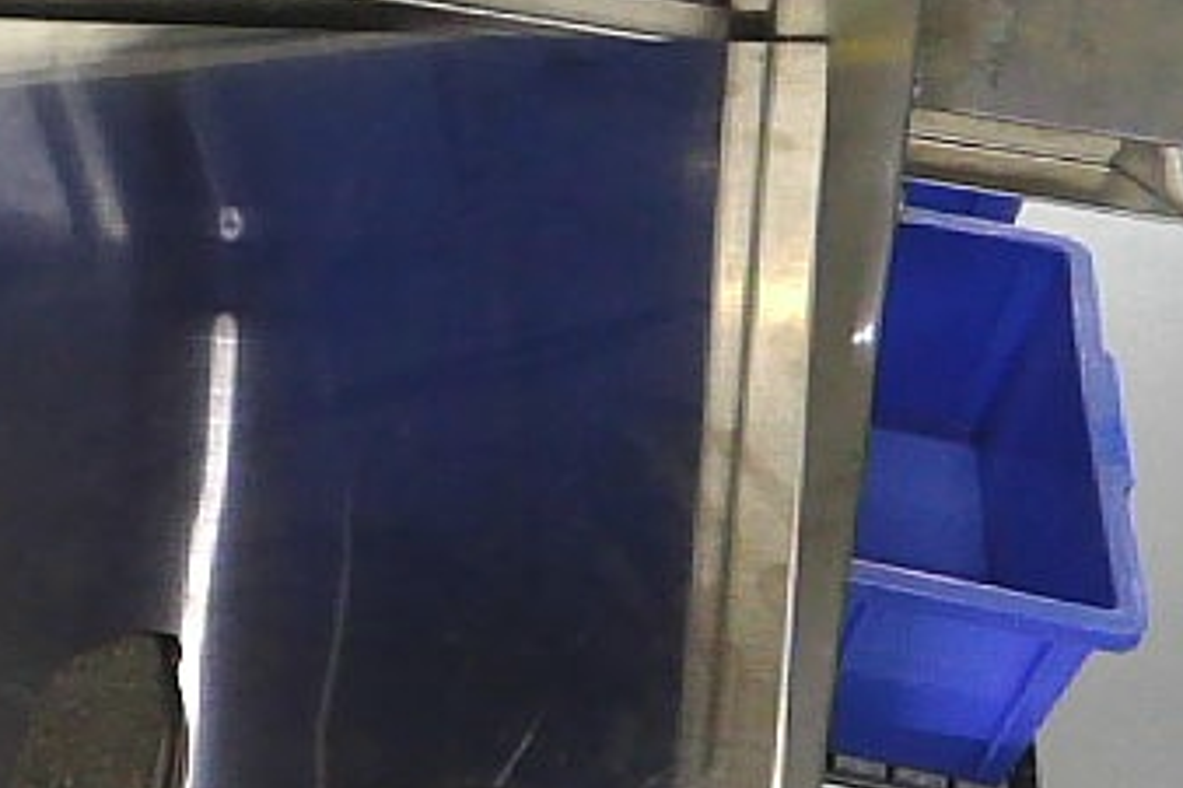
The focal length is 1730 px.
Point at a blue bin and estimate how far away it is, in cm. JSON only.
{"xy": [943, 646], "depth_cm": 98.2}
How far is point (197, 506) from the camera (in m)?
0.45
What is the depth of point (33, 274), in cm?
53.3
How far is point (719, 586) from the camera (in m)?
0.42
